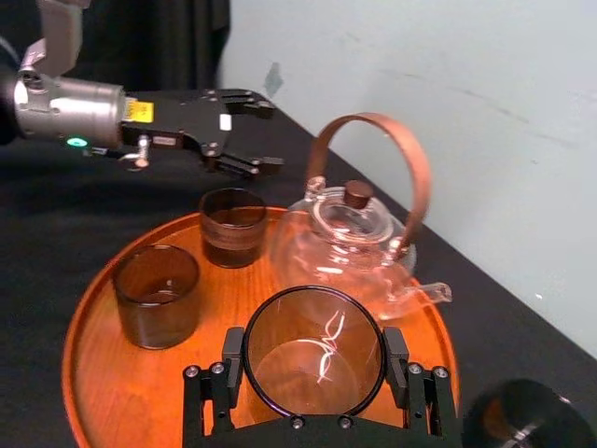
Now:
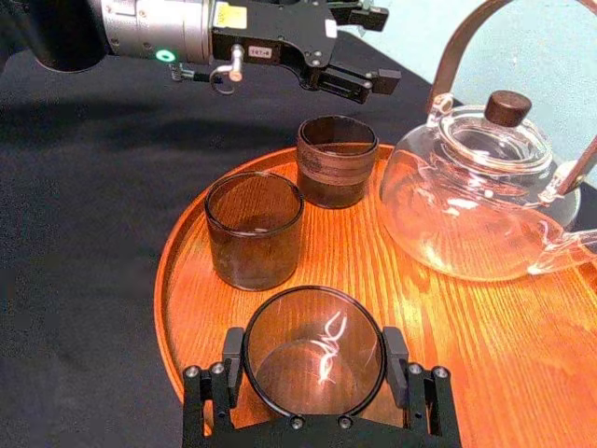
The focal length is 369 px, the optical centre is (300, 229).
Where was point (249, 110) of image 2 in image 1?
[161, 172]
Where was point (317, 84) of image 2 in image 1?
[214, 167]
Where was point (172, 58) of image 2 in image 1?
[83, 143]
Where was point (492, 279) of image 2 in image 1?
hidden
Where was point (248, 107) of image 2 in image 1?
[160, 169]
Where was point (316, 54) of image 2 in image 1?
[212, 145]
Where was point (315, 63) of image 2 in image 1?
[211, 153]
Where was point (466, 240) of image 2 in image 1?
hidden
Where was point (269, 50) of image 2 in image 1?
[172, 139]
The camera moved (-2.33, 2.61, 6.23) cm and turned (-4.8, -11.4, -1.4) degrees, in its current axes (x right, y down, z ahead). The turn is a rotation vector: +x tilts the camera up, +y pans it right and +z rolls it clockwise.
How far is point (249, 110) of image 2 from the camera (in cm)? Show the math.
In image 1: (161, 172)
Lens distortion: small
With the camera's turn undone = (161, 172) rotated by (4.8, 11.4, 1.4) degrees = (240, 141)
Disparity in y = 141 - 110 = 31 px
Pixels from centre = 141 - 229 = -88 px
Depth = (focal length * move down - pixels from centre * move ahead) / disparity = (369 * 2.61 - (-88) * 6.23) / 31 = (963.09 - (-548.24)) / 31 = 1511.33 / 31 = 48.8 cm
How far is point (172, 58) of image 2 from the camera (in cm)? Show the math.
In image 1: (83, 143)
Lens distortion: small
With the camera's turn undone = (83, 143) rotated by (4.8, 11.4, 1.4) degrees = (171, 115)
Disparity in y = 115 - 58 = 57 px
Pixels from centre = 115 - 229 = -114 px
Depth = (focal length * move down - pixels from centre * move ahead) / disparity = (369 * 2.61 - (-114) * 6.23) / 57 = (963.09 - (-710.22)) / 57 = 1673.31 / 57 = 29.4 cm
